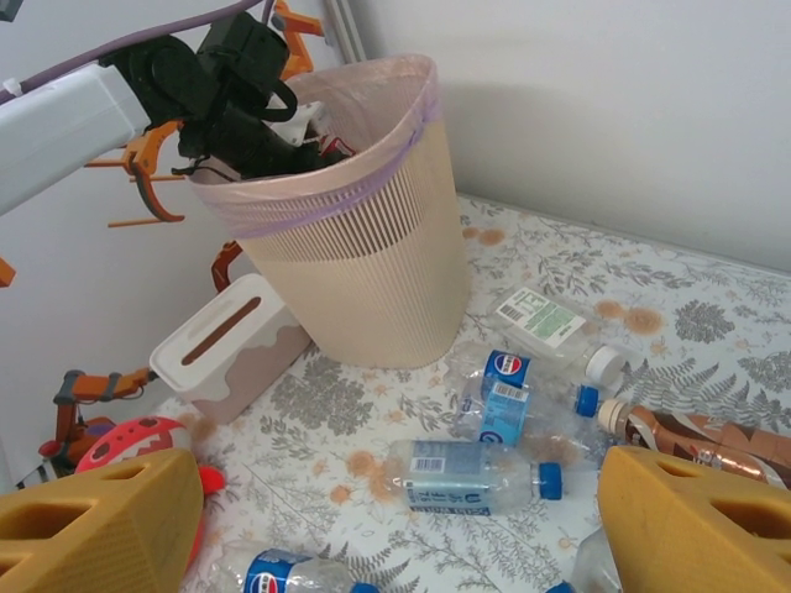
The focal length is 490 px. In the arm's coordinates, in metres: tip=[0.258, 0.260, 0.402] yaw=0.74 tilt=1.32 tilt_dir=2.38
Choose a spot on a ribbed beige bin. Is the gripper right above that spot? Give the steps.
Ribbed beige bin: at (372, 260)
Going straight down, the gripper lands: below the image
Gap right in the image ≈ -0.081 m
Gap up in the image ≈ 0.340 m
Image right, in the arm's axes = (cos(yaw), sin(yaw)) = (cos(0.74), sin(0.74)) = (0.738, 0.674)
Image up, in the arm's axes = (-sin(yaw), cos(yaw)) = (-0.674, 0.738)
Move = gap right · image right + gap up · image up = -0.081 · (0.738, 0.674) + 0.340 · (-0.674, 0.738) = (-0.289, 0.196) m
Goal = tip + move = (0.258, 0.260) + (-0.289, 0.196) = (-0.031, 0.456) m
Length of the move = √((-0.289)² + 0.196²) = 0.349 m
Lined up (within 0.02 m)? 0.349 ≥ 0.02, so no
